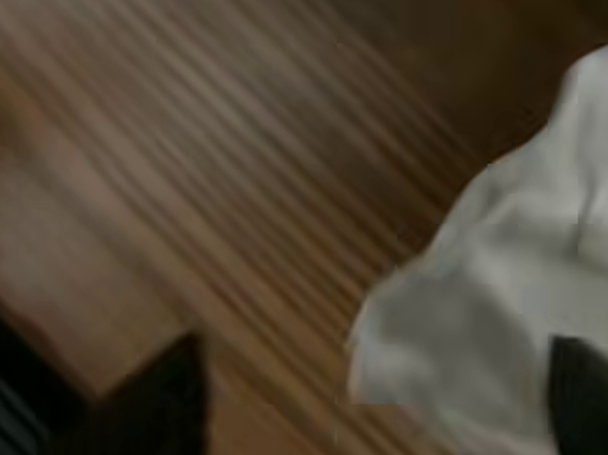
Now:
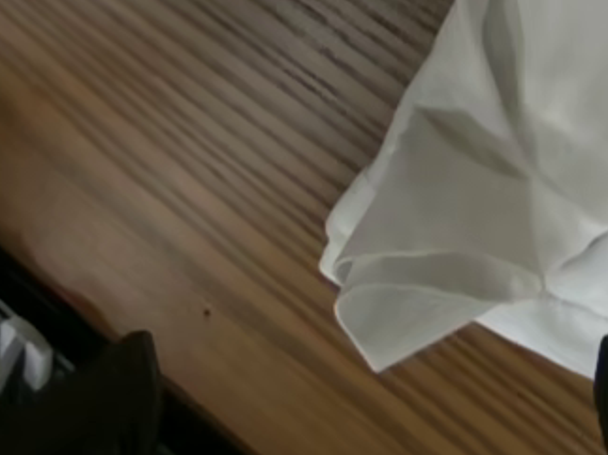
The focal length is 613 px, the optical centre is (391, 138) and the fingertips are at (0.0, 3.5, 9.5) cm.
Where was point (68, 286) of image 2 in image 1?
[19, 311]
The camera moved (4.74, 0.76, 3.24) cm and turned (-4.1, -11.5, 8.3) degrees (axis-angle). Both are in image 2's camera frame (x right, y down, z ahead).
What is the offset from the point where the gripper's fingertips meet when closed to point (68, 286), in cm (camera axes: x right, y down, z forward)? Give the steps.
In image 1: (19, 311)
Lens distortion: small
Corrected for the turn = (19, 311) rotated by (4.1, 11.5, -8.3) degrees = (197, 289)
Parallax in x = 197 - 68 = 129 px
Pixels from centre = 197 - 391 = -194 px
Depth = (focal length * move right - pixels from centre * move ahead) / parallax = (613 * 4.74 - (-194) * 3.24) / 129 = (2905.62 - (-628.56)) / 129 = 3534.18 / 129 = 27.4 cm
Right of the camera ~ -14.6 cm
Down from the camera ~ 6.7 cm
From the fingertips = (right, down, depth) - fingertips = (-14.6, 6.7, 27.4) - (0.0, 3.5, 9.5) = (-14.6, 3.2, 17.9) cm
Is that point where the fingertips would close? no
